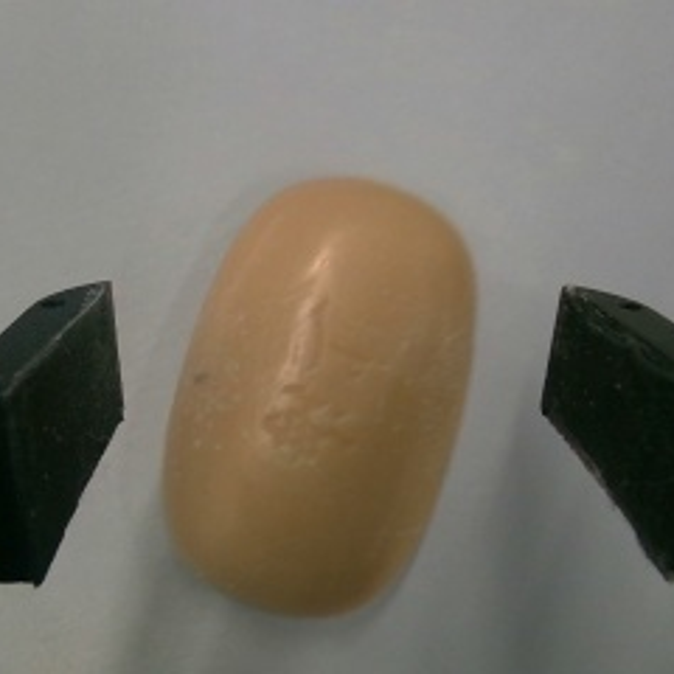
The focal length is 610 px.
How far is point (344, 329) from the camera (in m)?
0.118
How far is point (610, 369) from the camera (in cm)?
8.9
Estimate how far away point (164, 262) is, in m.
0.149
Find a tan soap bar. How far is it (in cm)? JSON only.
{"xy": [327, 369], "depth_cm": 11.7}
